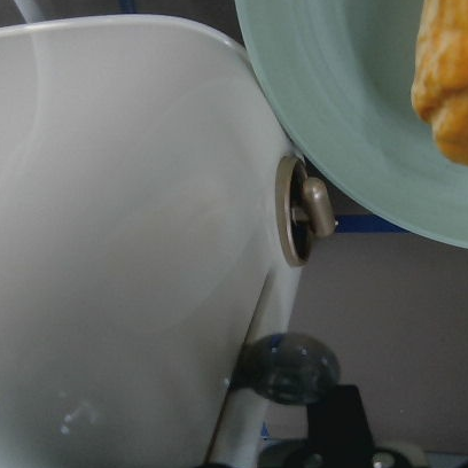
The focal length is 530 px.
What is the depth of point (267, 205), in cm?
16.6
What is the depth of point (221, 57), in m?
0.176
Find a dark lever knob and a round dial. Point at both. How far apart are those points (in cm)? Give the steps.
Dark lever knob: pixel (291, 368), depth ≈ 14.2 cm
Round dial: pixel (307, 208), depth ≈ 18.8 cm
Difference across the image ≈ 4.5 cm
Depth difference = 18.8 − 14.2 = 4.6 cm
Total distance = √(difference across the image² + depth difference²) = √(4.5² + 4.6²) = 6.4 cm
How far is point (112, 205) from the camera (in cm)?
11.9
